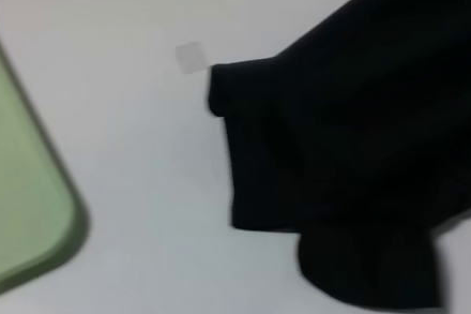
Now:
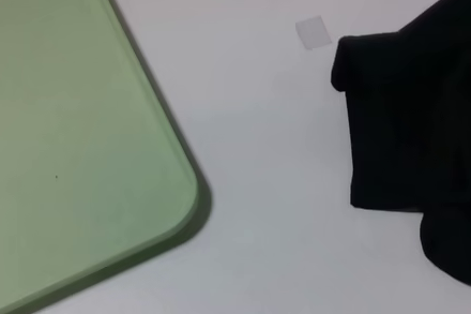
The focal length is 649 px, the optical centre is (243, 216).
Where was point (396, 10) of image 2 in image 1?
[271, 38]
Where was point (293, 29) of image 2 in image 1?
[172, 52]
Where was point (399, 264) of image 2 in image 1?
[276, 283]
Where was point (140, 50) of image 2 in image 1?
[13, 68]
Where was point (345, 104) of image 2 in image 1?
[223, 129]
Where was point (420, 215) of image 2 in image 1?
[296, 236]
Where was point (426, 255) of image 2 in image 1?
[303, 274]
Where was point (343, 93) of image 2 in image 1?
[221, 118]
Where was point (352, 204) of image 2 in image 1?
[231, 225]
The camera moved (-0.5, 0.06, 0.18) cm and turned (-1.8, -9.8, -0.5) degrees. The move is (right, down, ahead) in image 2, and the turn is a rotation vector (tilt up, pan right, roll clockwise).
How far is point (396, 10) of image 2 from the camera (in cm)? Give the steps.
Match in image 1: (271, 38)
Lens distortion: small
Without the rotation = (271, 38) rotated by (1.8, 9.8, 0.5) degrees = (387, 12)
Shift in x = 387 - 396 = -9 px, too small to triangulate
Estimated depth ≈ 48.0 cm
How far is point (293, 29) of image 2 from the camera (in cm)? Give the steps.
Match in image 1: (172, 52)
Lens distortion: small
Without the rotation = (172, 52) rotated by (1.8, 9.8, 0.5) degrees = (285, 31)
Shift in x = 285 - 293 = -8 px, too small to triangulate
Estimated depth ≈ 48.6 cm
